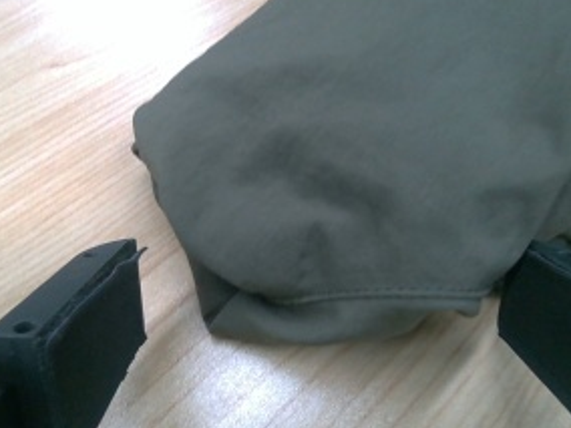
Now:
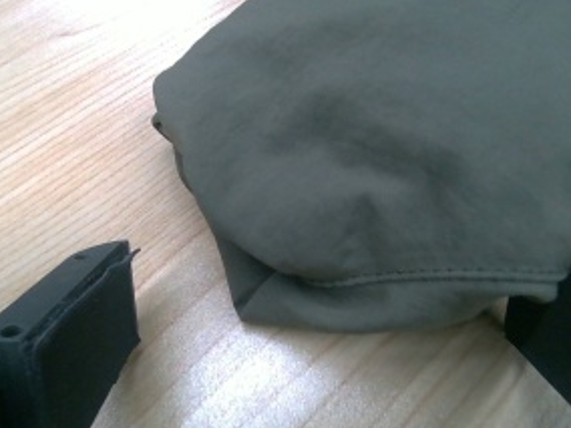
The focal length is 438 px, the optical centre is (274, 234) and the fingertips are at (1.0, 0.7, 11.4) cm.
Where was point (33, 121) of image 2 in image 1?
[22, 147]
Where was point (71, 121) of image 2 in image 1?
[57, 147]
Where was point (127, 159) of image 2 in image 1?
[109, 183]
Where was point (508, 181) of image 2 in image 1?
[433, 213]
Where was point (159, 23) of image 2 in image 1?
[143, 55]
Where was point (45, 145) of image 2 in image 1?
[33, 169]
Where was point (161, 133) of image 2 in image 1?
[141, 160]
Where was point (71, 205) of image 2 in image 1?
[55, 226]
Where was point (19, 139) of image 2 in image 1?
[8, 163]
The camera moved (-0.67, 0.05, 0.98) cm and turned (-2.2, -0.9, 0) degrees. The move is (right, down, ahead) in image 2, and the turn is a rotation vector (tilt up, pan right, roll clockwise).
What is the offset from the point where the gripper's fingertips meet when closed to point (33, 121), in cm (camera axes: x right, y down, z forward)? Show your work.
In image 1: (22, 147)
Lens distortion: small
Corrected for the turn = (22, 147) rotated by (2.2, 0.9, 0) degrees = (29, 130)
Parallax in y = 130 − 121 = 9 px, too small to triangulate
Depth by eye ≈ 13.6 cm
Right of the camera = (x − centre x) × depth / focal length = (33 − 274) × 13.6 / 438 = -7.5 cm
Down from the camera = (y − centre y) × depth / focal length = (121 − 234) × 13.6 / 438 = -3.5 cm
From the fingertips = (right, down, depth) − fingertips = (-7.5, -3.5, 13.6) − (1.0, 0.7, 11.4) = (-8.5, -4.2, 2.2) cm
Between the fingers? no
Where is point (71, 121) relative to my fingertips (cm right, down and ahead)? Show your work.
In image 1: (57, 147)
Lens distortion: small
Corrected for the turn = (57, 147) rotated by (2.2, 0.9, 0) degrees = (64, 130)
Parallax in y = 130 − 121 = 9 px, too small to triangulate
Depth by eye ≈ 13.5 cm
Right of the camera = (x − centre x) × depth / focal length = (71 − 274) × 13.5 / 438 = -6.3 cm
Down from the camera = (y − centre y) × depth / focal length = (121 − 234) × 13.5 / 438 = -3.5 cm
From the fingertips = (right, down, depth) − fingertips = (-6.3, -3.5, 13.5) − (1.0, 0.7, 11.4) = (-7.3, -4.2, 2.1) cm
Between the fingers? no
